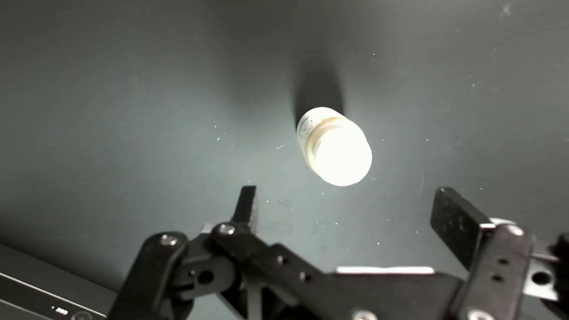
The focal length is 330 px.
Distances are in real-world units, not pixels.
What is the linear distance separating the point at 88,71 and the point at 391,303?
33.1cm

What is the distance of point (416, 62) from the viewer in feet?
1.05

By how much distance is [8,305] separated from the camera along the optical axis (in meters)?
0.30

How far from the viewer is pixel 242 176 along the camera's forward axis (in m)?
0.34

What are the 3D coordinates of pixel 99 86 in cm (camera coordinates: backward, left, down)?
(-31.1, 17.8, -7.1)

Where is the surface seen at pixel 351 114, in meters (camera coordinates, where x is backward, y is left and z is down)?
(-0.333, -0.066, -0.048)

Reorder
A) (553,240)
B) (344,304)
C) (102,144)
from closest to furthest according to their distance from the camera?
(344,304)
(102,144)
(553,240)

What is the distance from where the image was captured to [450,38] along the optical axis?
1.040 ft

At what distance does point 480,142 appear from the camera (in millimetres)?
349

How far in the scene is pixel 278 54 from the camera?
12.28 inches

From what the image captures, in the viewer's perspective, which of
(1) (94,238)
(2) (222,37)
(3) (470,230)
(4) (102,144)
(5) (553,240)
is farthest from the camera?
(5) (553,240)

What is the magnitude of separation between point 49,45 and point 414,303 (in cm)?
35.9

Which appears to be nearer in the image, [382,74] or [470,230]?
[470,230]

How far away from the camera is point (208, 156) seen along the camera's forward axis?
33.6 centimetres

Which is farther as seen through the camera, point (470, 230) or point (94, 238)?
point (94, 238)

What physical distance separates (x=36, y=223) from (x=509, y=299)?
1.374 feet

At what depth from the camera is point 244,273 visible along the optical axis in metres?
0.10

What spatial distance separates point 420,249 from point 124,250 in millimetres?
337

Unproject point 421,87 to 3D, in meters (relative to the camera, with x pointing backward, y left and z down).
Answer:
(-0.329, -0.136, -0.074)

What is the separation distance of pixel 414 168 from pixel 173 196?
0.26 meters

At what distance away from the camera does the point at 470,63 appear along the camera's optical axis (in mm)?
325

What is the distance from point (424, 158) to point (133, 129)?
0.993 ft

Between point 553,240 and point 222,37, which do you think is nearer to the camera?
point 222,37
